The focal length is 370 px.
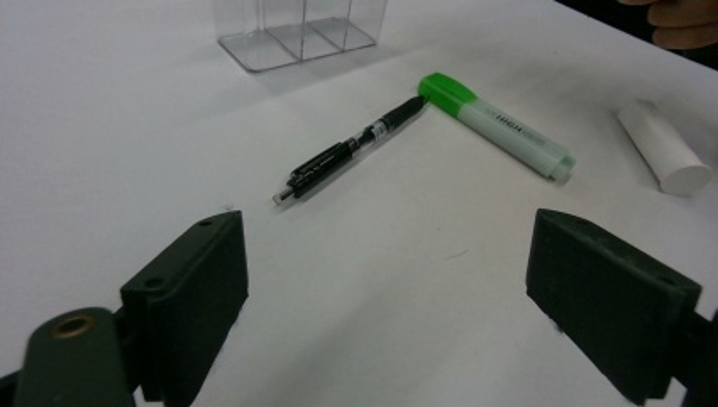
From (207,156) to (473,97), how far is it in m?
0.187

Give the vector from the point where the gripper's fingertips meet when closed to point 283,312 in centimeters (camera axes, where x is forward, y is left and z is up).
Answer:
(4.1, 4.1, -3.8)

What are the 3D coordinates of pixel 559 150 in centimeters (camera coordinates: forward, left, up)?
(24.0, -13.1, 3.5)

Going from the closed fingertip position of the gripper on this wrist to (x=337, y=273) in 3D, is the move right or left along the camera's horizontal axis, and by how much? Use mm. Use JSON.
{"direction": "left", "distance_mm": 19}

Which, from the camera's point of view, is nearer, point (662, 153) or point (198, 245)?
point (198, 245)

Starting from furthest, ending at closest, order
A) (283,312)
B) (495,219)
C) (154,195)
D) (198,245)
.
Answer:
(495,219)
(154,195)
(283,312)
(198,245)

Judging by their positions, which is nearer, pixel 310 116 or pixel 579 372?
pixel 579 372

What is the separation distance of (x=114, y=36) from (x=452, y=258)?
0.287 m

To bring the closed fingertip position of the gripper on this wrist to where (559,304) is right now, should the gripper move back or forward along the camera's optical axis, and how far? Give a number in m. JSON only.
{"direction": "back", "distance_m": 0.027}

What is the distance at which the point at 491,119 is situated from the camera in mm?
255

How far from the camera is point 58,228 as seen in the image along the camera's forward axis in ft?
0.532

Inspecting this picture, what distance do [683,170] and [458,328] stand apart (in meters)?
0.201

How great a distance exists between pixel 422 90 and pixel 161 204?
0.196m

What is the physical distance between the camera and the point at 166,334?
0.063 meters

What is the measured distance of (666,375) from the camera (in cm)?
6.6

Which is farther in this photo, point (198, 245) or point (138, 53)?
point (138, 53)

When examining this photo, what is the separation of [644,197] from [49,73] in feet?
1.299

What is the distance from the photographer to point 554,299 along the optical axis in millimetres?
88

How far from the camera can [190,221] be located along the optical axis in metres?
0.176

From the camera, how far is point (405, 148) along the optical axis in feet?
0.786

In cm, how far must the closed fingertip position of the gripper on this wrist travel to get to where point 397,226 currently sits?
8.3

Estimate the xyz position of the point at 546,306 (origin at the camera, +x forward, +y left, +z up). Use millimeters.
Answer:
(92, -47, -26)

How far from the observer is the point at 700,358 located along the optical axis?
61mm

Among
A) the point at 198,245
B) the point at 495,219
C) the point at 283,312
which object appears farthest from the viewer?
the point at 495,219

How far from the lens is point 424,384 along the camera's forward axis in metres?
0.144

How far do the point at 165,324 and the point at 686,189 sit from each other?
318 mm

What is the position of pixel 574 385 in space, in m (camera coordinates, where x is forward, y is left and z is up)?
(0.154, -0.091, -0.077)
